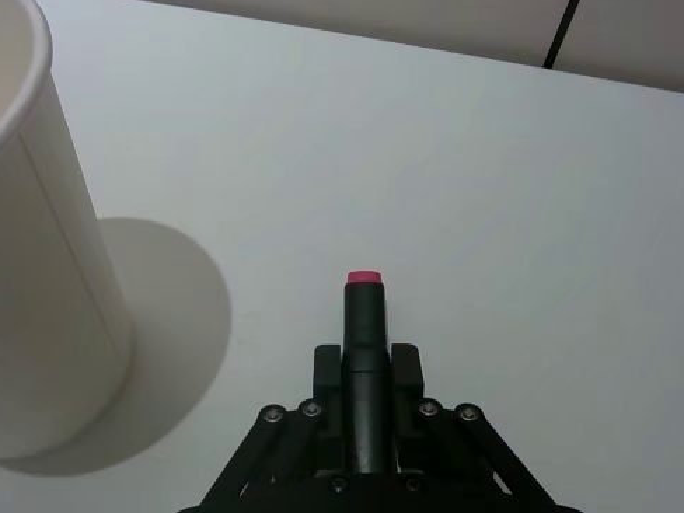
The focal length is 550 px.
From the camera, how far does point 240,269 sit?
0.209 m

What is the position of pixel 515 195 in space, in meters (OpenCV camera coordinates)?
(0.074, -0.026, 0.237)

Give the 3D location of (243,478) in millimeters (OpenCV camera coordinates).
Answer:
(-24, 53, 131)

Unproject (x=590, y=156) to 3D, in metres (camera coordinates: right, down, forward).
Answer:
(0.113, -0.046, 0.252)

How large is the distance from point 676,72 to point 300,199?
8.20 inches

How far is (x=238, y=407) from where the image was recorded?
18.2cm

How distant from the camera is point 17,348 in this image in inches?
4.66

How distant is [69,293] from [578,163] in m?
0.215

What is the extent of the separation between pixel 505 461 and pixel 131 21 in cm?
27.9

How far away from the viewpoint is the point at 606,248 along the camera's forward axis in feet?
0.738

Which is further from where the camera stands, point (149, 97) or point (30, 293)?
point (149, 97)

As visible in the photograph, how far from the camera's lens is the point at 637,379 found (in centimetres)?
19.8

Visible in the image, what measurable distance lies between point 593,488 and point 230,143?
0.192 meters

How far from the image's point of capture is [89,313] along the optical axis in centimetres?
13.9

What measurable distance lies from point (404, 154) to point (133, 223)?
0.118 metres

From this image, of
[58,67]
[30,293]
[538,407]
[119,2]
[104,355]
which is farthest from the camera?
[119,2]

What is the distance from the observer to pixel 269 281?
0.679ft

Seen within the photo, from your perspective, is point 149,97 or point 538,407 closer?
point 538,407

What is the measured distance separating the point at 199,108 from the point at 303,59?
0.200ft

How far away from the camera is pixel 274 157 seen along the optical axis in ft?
0.788

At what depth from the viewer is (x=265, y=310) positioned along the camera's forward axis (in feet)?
0.658

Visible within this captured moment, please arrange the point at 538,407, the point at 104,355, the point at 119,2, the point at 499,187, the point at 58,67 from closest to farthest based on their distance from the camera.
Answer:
the point at 104,355
the point at 538,407
the point at 499,187
the point at 58,67
the point at 119,2

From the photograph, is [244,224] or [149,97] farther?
[149,97]
